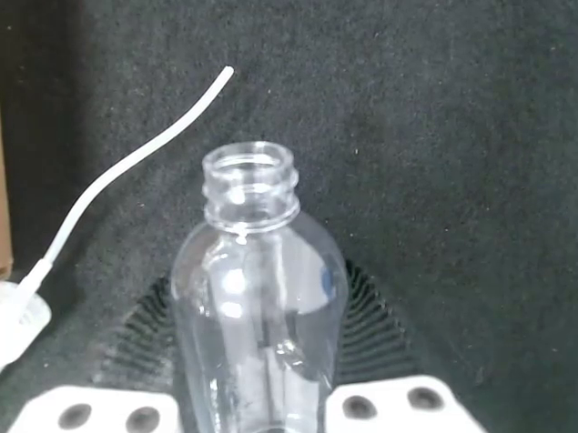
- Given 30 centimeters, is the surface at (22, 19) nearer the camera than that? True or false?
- True
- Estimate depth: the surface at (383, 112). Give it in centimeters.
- Around 15.4 centimeters.
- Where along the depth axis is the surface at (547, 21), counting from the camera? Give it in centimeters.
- Depth: 15.4 centimeters.
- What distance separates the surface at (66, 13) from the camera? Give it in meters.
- Around 0.145 meters.
